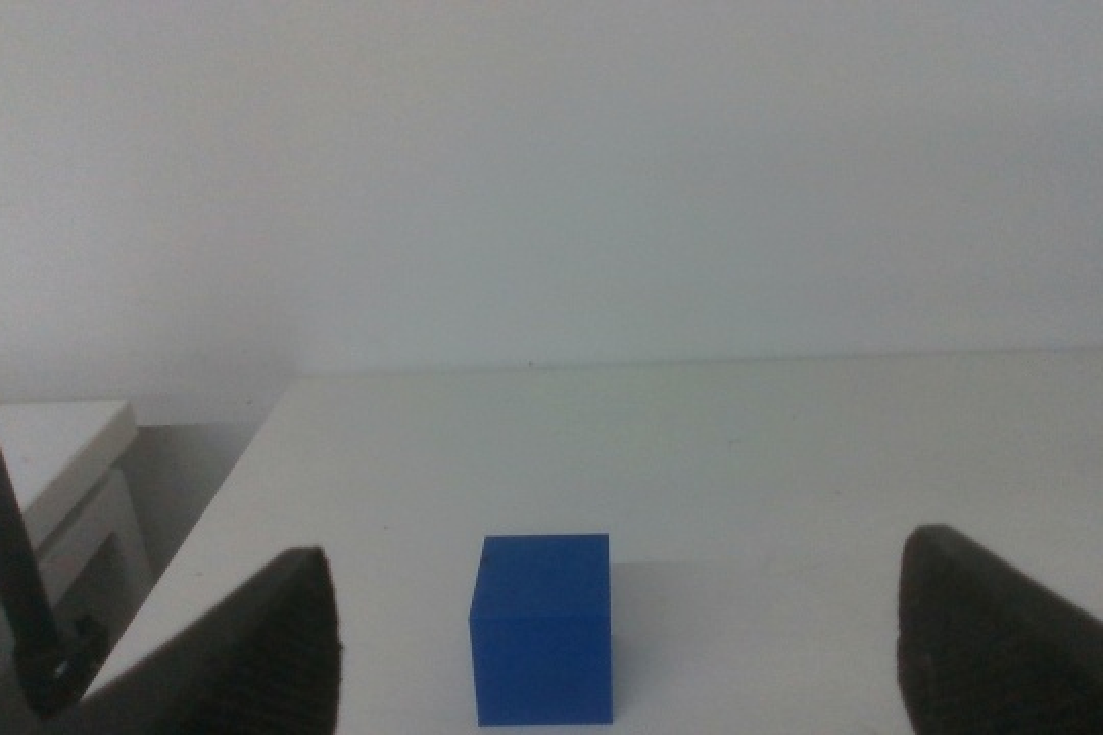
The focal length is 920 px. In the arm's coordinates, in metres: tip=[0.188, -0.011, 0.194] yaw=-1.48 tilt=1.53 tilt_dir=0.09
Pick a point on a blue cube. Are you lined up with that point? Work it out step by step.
Blue cube: at (546, 627)
Where the gripper would land if lowered vertically: below the image
Error right in the image ≈ -0.022 m
Error up in the image ≈ 0.162 m
Image right, in the arm's axes = (cos(yaw), sin(yaw)) = (cos(-1.48), sin(-1.48)) = (0.091, -0.996)
Image up, in the arm's axes = (-sin(yaw), cos(yaw)) = (0.996, 0.091)
Move = error right × image right + error up × image up = -0.022 × (0.091, -0.996) + 0.162 × (0.996, 0.091) = (0.159, 0.037) m
Goal = tip + move = (0.188, -0.011) + (0.159, 0.037) = (0.347, 0.026) m
Length of the move = √(0.159² + 0.037²) = 0.163 m
Lined up (within 0.02 m)? 0.163 ≥ 0.02, so no
